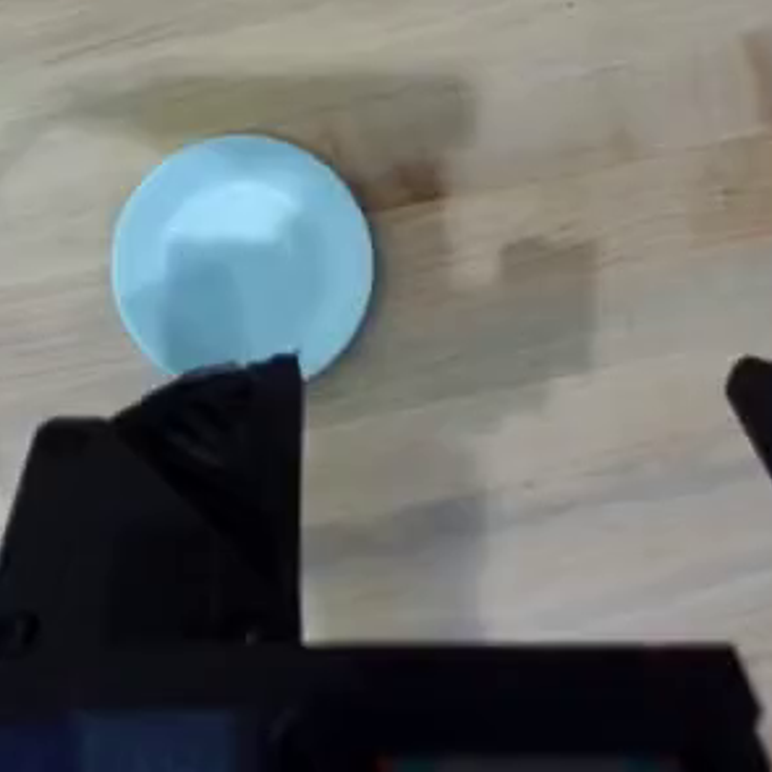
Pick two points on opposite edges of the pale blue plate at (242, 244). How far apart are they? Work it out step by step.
Real size: about 11.4 cm
Edges: (113, 253), (372, 258)
Size in the image = sqrt((372 - 113)^2 + (258 - 253)^2) = 259 px
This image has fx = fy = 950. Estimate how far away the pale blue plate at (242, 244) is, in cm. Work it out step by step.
Distance = focal length * real size / size in the image = 950 * 11.4 / 259 = 41.8 cm
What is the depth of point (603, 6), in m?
0.423
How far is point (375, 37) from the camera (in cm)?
42.0
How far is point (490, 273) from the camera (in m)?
0.434
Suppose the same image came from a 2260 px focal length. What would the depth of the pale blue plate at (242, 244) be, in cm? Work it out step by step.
Distance = focal length * real size / size in the image = 2260 * 11.4 / 259 = 99.5 cm
